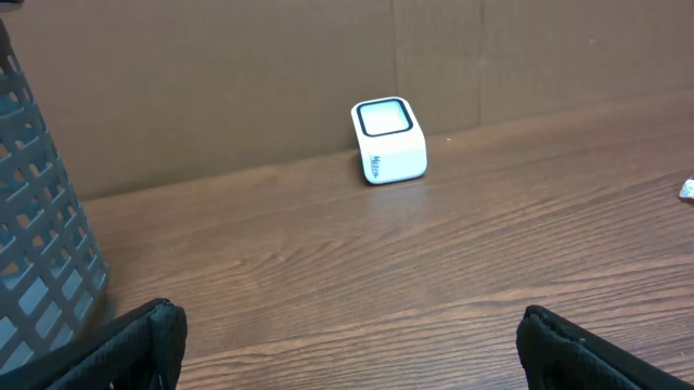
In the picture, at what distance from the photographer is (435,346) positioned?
271 mm

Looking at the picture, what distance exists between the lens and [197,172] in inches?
24.66

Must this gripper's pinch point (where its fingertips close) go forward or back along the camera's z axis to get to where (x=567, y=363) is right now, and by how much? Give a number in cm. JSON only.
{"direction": "back", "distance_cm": 2.0}

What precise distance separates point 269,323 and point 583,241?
312mm

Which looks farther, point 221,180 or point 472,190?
point 221,180

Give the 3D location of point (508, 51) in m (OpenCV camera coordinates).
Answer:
(0.265, -0.241, 0.580)

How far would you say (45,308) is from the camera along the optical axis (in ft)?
0.81

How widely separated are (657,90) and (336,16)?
60.9cm

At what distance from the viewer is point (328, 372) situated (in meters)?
0.27

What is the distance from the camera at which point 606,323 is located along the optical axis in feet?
0.87

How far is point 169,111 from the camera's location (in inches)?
22.49

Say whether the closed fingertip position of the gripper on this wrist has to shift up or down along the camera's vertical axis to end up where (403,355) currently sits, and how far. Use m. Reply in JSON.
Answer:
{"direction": "down", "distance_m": 0.088}

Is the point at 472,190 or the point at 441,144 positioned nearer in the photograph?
the point at 472,190

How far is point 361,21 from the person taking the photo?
21.01 inches

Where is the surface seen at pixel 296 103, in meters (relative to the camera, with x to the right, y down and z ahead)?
(-0.086, -0.155, 0.585)

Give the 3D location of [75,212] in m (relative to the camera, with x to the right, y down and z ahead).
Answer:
(-0.235, 0.014, 0.300)

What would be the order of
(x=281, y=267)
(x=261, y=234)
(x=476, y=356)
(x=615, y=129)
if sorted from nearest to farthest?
(x=476, y=356), (x=281, y=267), (x=261, y=234), (x=615, y=129)

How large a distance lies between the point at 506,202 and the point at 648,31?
46.5 cm

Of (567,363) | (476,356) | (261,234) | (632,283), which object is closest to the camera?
(567,363)

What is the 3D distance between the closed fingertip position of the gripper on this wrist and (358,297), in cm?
23.8

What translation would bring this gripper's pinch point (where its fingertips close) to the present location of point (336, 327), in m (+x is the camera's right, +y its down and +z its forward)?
(-0.009, 0.078, 0.204)

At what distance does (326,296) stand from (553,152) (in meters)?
0.40

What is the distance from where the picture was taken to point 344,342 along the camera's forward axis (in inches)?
11.24

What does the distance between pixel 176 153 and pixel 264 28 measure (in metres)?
0.26

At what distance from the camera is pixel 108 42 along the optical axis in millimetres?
514

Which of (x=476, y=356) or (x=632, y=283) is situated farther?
(x=632, y=283)

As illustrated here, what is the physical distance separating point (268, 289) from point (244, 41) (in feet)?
1.26
